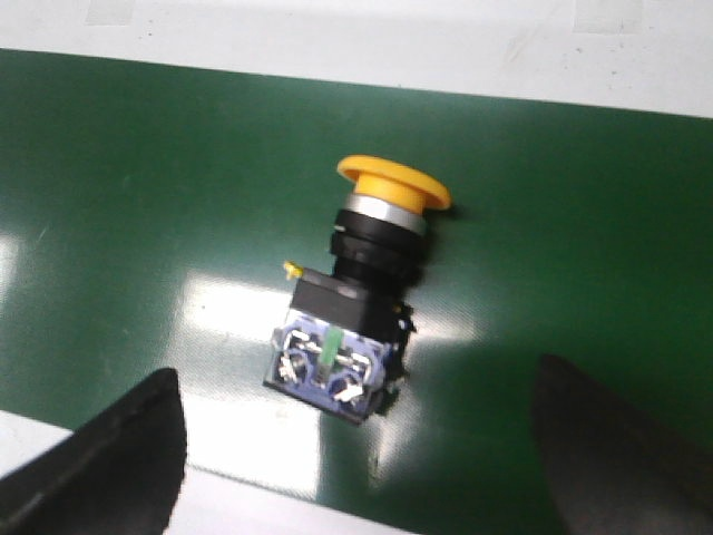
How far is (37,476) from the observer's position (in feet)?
0.25

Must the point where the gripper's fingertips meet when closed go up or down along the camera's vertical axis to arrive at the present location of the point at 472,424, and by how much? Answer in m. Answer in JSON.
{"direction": "down", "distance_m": 0.025}

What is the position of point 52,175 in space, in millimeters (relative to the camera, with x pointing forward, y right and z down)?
(239, -130, -34)

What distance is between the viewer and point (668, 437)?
0.267 ft

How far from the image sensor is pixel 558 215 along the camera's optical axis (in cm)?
19.3

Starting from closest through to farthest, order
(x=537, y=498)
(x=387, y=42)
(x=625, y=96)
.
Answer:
(x=537, y=498)
(x=625, y=96)
(x=387, y=42)

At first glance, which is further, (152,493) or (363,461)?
(363,461)

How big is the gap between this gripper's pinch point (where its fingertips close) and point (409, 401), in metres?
0.08

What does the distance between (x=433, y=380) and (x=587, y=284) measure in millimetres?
61

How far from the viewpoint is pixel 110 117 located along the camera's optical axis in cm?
24.0

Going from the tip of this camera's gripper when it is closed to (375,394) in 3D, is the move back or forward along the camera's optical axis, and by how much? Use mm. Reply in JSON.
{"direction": "forward", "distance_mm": 48}

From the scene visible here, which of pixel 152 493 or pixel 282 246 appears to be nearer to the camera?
pixel 152 493

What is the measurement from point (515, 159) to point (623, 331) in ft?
0.23

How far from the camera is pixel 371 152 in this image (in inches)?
8.36

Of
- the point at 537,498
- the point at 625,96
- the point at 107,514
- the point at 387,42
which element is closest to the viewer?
the point at 107,514

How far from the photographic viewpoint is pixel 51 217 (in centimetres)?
23.5

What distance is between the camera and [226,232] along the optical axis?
21.8cm

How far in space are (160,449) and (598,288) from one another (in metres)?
0.15

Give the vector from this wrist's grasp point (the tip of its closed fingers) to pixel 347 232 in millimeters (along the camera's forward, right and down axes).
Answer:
(54, -5, -39)

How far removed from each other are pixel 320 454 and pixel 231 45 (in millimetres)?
177

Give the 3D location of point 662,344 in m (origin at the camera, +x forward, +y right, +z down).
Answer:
(0.179, 0.100, 0.029)

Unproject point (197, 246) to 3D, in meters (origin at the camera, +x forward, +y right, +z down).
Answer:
(0.219, -0.062, -0.003)

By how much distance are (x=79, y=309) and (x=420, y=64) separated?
0.562 ft

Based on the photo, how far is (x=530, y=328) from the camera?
0.615 ft

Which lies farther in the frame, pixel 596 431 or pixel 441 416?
pixel 441 416

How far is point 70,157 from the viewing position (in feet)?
0.79

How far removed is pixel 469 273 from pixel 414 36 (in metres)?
0.10
